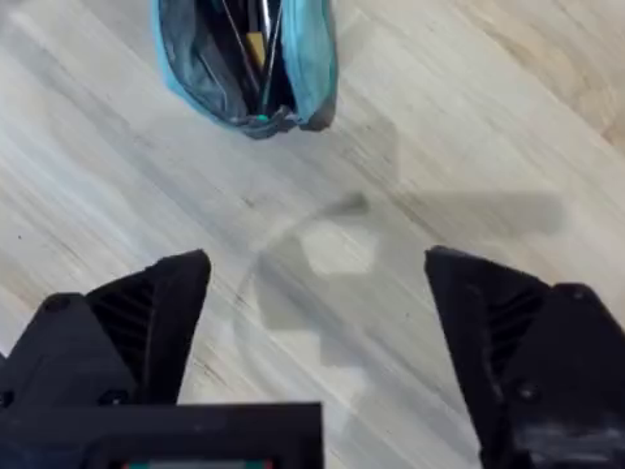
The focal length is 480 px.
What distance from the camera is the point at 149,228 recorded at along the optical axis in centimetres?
38.2

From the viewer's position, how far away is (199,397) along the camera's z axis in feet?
1.29

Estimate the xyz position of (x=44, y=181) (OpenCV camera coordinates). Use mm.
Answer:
(-217, -43, 386)

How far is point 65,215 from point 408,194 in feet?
0.90

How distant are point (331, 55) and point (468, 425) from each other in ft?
0.98

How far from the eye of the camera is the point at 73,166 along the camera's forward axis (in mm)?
383

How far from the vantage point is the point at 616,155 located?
1.129 ft

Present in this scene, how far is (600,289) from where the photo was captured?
0.35 meters

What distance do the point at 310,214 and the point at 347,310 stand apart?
0.265 ft

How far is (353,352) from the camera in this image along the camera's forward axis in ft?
1.24

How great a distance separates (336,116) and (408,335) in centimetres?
17.7

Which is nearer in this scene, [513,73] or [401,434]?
[513,73]

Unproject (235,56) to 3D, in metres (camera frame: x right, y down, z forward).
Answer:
(-0.053, -0.123, 0.326)

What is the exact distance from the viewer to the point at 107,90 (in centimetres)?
37.4

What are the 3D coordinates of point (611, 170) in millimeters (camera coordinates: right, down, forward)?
(218, -47, 345)

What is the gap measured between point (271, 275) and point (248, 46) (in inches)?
6.73

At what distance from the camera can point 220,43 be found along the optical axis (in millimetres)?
323

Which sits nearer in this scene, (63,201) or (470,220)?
(470,220)

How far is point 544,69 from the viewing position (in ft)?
1.12

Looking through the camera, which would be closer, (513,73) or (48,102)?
(513,73)

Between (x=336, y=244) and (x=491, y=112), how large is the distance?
151 mm
